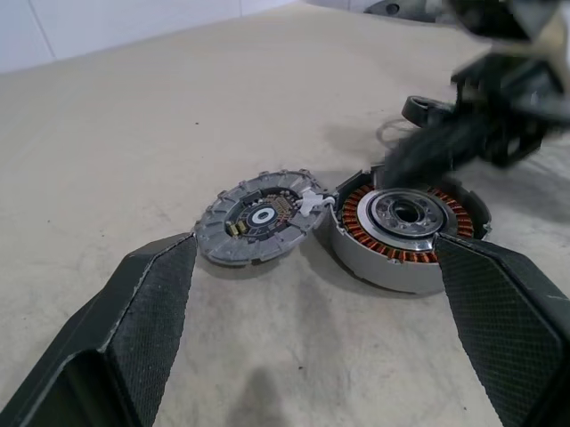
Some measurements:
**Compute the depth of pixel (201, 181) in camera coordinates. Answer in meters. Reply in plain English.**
Measured from the camera, pixel (201, 181) is 0.288 metres away.

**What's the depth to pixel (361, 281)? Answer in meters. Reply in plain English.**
The distance from the camera to pixel (361, 281) is 0.204 metres.

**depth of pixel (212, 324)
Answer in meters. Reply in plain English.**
Judging by eye, pixel (212, 324) is 0.188 metres from the camera.

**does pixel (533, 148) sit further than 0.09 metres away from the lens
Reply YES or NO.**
YES

